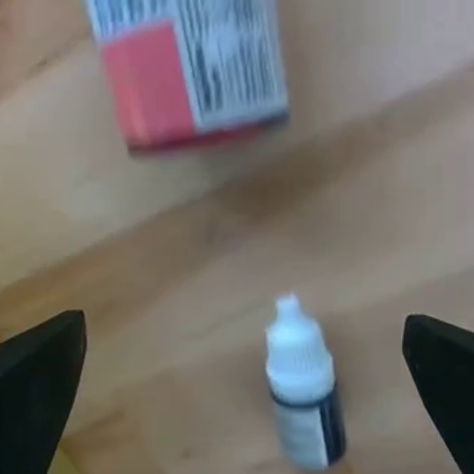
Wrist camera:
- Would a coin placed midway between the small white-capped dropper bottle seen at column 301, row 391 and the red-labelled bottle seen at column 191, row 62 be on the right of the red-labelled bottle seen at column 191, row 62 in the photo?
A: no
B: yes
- B
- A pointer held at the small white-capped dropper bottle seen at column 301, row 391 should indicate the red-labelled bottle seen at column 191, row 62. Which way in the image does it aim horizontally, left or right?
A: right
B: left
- B
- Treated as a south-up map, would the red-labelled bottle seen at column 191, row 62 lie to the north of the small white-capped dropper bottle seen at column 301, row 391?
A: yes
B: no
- B
